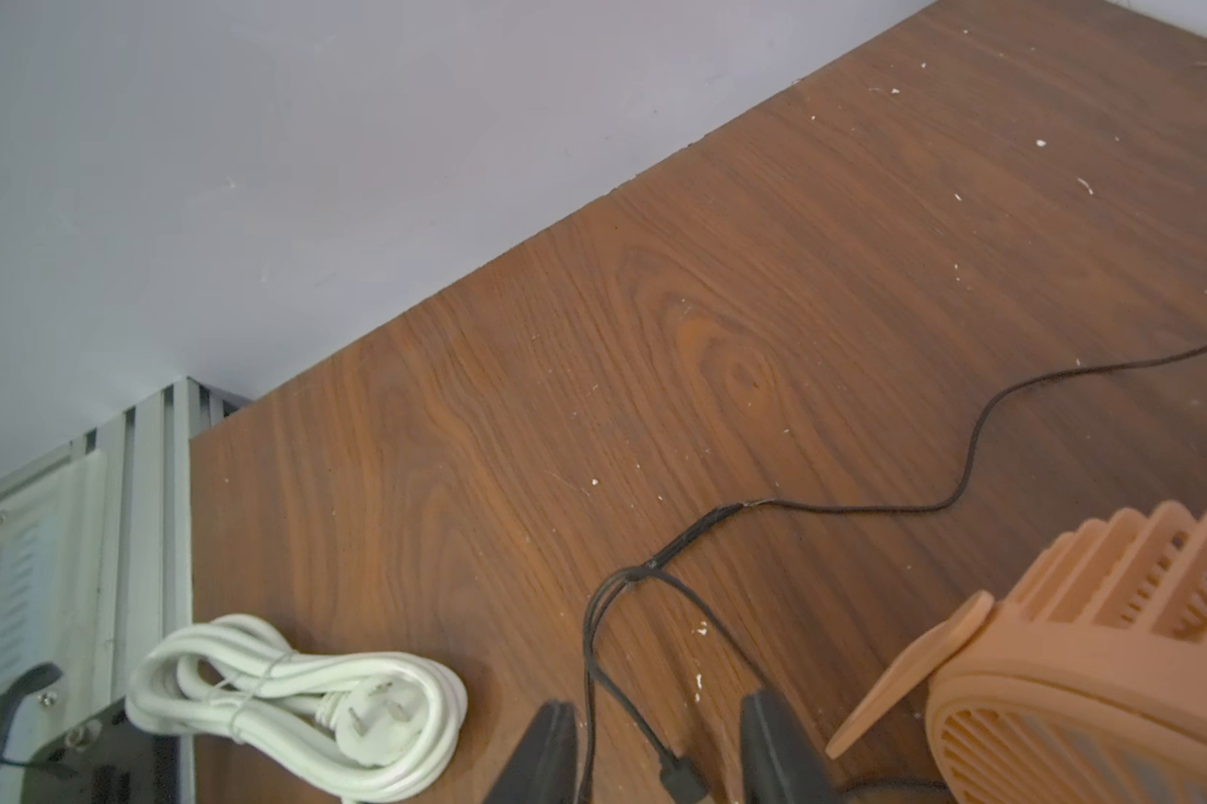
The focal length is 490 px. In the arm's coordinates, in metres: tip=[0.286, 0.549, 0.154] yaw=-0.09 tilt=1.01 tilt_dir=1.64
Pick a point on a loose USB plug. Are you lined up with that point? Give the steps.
Loose USB plug: at (692, 797)
Going straight down, the gripper lands at: (706, 739)
Offset right in the picture ≈ -0.006 m
Offset up in the picture ≈ -0.018 m
Picture right, in the arm's axes = (cos(yaw), sin(yaw)) = (cos(-0.09), sin(-0.09)) = (0.996, -0.090)
Picture up, in the arm's axes = (-sin(yaw), cos(yaw)) = (0.090, 0.996)
Move = offset right × picture right + offset up × picture up = -0.006 × (0.996, -0.090) + (-0.018) × (0.090, 0.996) = (-0.008, -0.017) m
Goal = tip + move = (0.286, 0.549) + (-0.008, -0.017) = (0.278, 0.532) m
Distance to move = √((-0.008)² + (-0.017)²) = 0.019 m
Lined up (within 0.02 m)? 0.019 < 0.02, so yes
